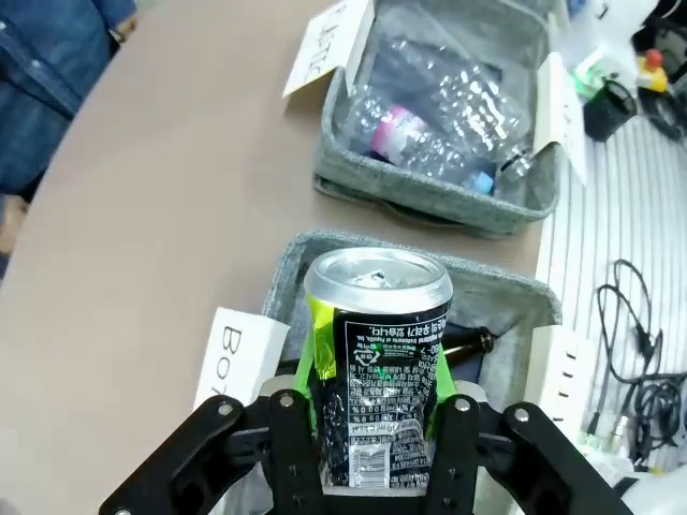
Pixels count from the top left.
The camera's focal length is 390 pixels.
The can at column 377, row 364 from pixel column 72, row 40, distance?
590mm.
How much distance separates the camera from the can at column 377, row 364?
113mm.
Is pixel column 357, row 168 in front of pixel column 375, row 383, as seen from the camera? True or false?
False.
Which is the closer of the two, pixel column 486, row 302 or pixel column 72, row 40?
Pixel column 486, row 302.
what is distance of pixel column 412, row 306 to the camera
108mm.
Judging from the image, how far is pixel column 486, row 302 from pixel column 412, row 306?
245mm.
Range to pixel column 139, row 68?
421mm.
